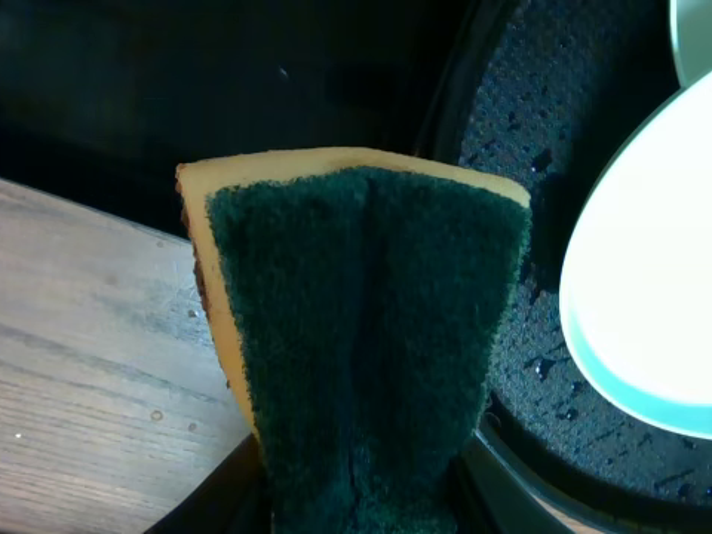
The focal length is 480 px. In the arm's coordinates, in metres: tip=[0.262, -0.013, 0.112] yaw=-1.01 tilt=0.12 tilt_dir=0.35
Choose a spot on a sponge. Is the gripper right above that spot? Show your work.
Sponge: pixel (365, 327)
Spot straight below the gripper: (356, 438)
Error right in the image ≈ 0.001 m
Error up in the image ≈ 0.034 m
Image right, in the arm's axes = (cos(yaw), sin(yaw)) = (cos(-1.01), sin(-1.01)) = (0.532, -0.847)
Image up, in the arm's axes = (-sin(yaw), cos(yaw)) = (0.847, 0.532)
Move = error right × image right + error up × image up = 0.001 × (0.532, -0.847) + 0.034 × (0.847, 0.532) = (0.029, 0.017) m
Goal = tip + move = (0.262, -0.013) + (0.029, 0.017) = (0.291, 0.004) m
Length of the move = √(0.029² + 0.017²) = 0.034 m
Lined up (within 0.02 m)? 0.034 ≥ 0.02, so no
